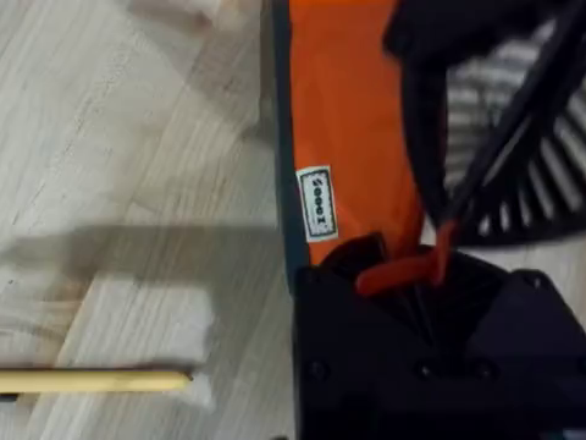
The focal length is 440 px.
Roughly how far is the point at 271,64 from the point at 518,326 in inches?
8.13

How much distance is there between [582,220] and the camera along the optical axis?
0.115 m

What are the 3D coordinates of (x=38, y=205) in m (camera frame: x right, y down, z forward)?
(-0.135, -0.007, 0.233)

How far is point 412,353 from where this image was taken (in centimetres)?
13.3

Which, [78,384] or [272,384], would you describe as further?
[272,384]

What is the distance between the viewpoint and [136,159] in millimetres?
249

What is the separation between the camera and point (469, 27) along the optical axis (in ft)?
0.376

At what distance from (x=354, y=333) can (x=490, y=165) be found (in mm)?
64

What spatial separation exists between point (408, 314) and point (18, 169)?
0.211m

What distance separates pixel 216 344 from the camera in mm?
246

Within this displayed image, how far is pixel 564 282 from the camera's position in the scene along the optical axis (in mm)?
311

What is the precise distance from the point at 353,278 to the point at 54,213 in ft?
0.549

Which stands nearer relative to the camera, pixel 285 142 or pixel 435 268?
pixel 435 268

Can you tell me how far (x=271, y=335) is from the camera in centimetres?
25.5

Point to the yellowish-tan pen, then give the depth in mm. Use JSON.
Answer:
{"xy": [64, 381], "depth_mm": 218}

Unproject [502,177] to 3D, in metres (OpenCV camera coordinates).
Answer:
(0.062, -0.012, 0.133)

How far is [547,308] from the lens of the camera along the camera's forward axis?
148 mm

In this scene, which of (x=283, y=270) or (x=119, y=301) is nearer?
(x=119, y=301)
